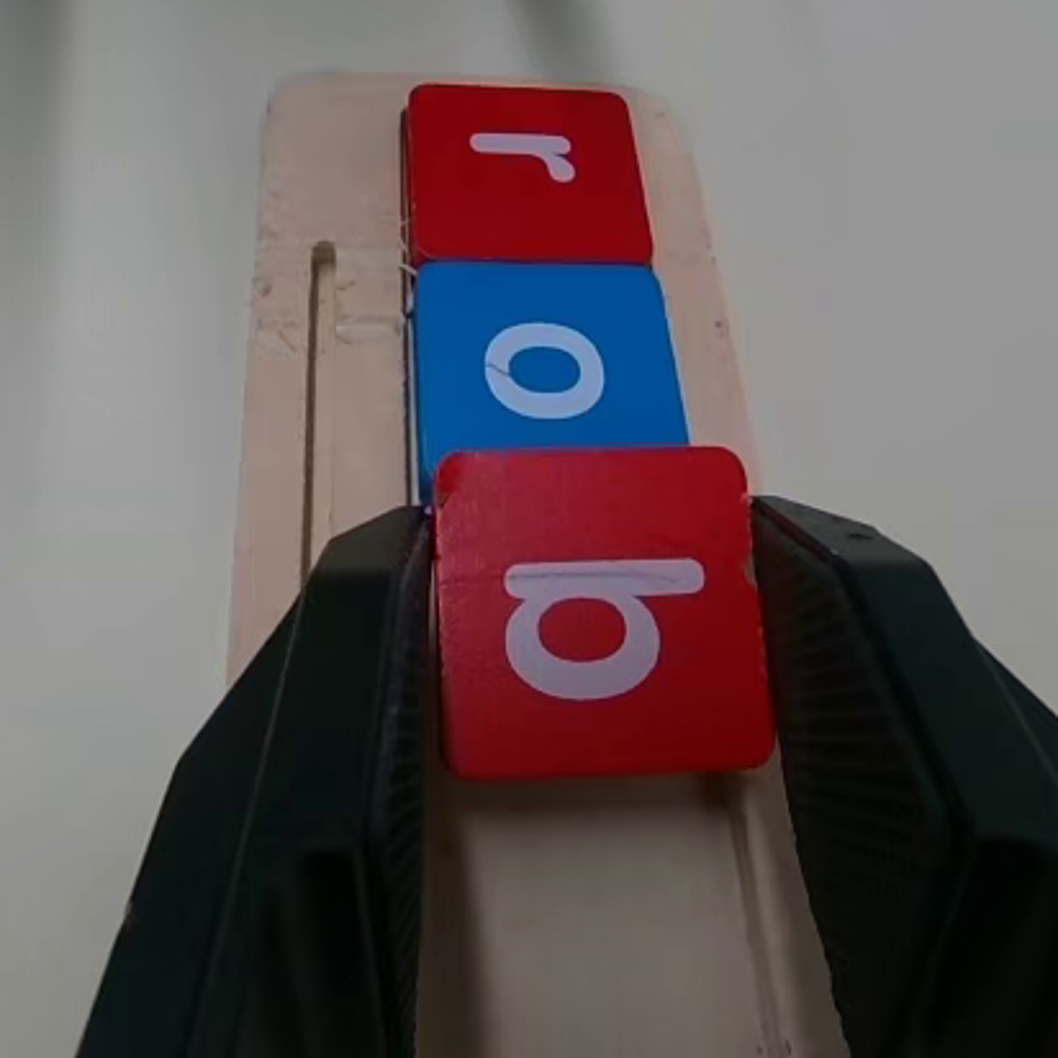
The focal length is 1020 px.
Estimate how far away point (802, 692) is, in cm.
8.5
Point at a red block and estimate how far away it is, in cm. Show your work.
Location: (599, 635)
Endpoints: (596, 453), (608, 774)
Size in pixels = sqrt((608 - 596)^2 + (774 - 453)^2) = 321 px
Actual size: about 2.9 cm
Depth = focal length * actual size / size in pixels = 1020 * 2.9 / 321 = 9.2 cm
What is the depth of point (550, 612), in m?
0.090
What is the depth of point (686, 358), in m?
0.131
